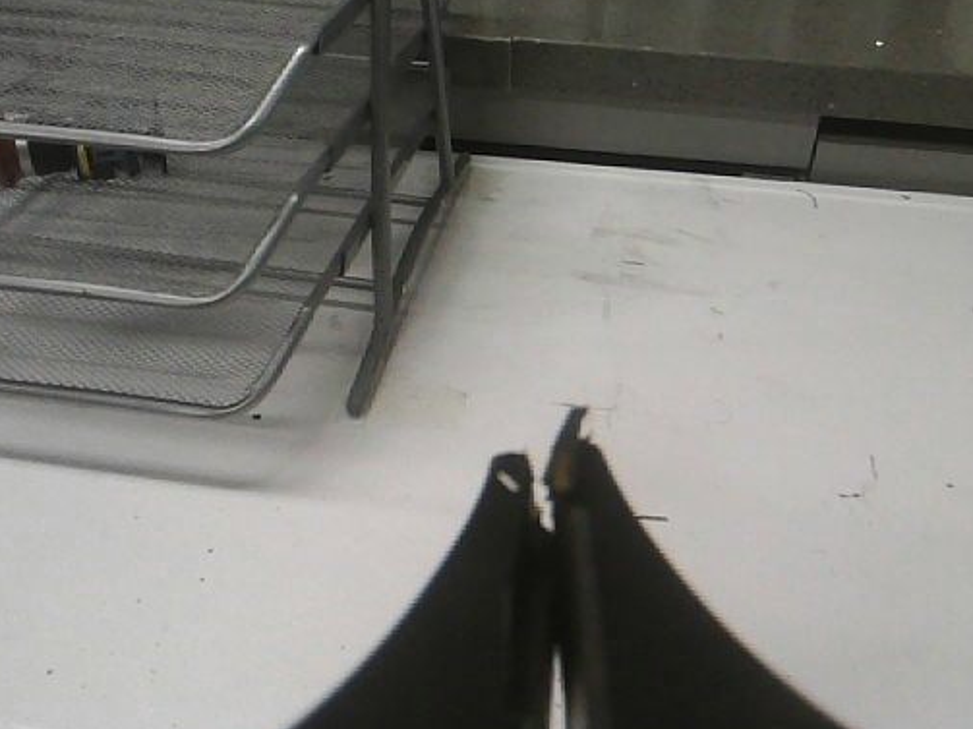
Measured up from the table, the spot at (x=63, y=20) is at 0.156 metres.
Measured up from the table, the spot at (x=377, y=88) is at 0.140 metres.
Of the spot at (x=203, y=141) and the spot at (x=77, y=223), the spot at (x=203, y=141) is higher.
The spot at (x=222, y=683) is 0.000 metres above the table.
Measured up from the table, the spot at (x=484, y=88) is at 0.057 metres.
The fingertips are 0.239 metres off the table.
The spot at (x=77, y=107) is 0.155 metres above the table.
